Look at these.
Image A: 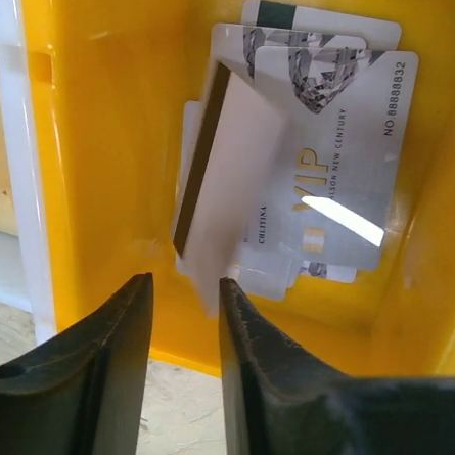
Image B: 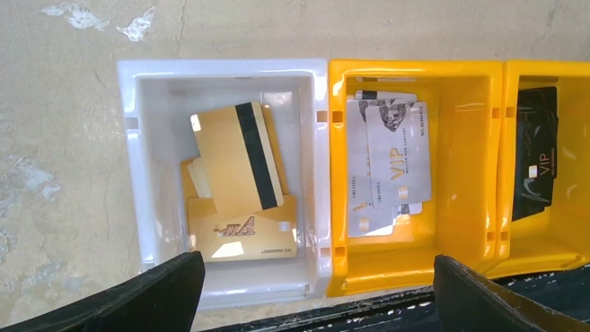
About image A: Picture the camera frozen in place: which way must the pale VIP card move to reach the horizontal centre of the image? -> left
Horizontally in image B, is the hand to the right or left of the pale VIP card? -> left
